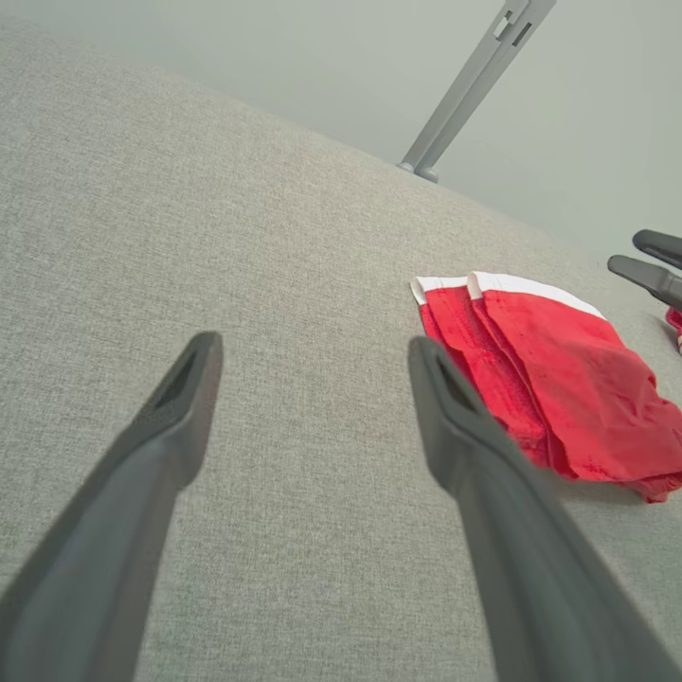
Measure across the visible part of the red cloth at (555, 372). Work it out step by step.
Actual size ≈ 19.4 cm
Opposite edges: (476, 273), (659, 501)
Apparent size = √((659 − 476)² + (501 − 273)²) = 292 px
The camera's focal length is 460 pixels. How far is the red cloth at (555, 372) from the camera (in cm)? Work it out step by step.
Depth = focal length × actual size / apparent size = 460 × 19.4 / 292 = 30.6 cm
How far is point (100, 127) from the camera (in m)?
0.312
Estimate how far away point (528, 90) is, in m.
0.688
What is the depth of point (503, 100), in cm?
70.1
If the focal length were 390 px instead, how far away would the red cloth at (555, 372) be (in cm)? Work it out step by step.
Depth = focal length × actual size / apparent size = 390 × 19.4 / 292 = 25.9 cm
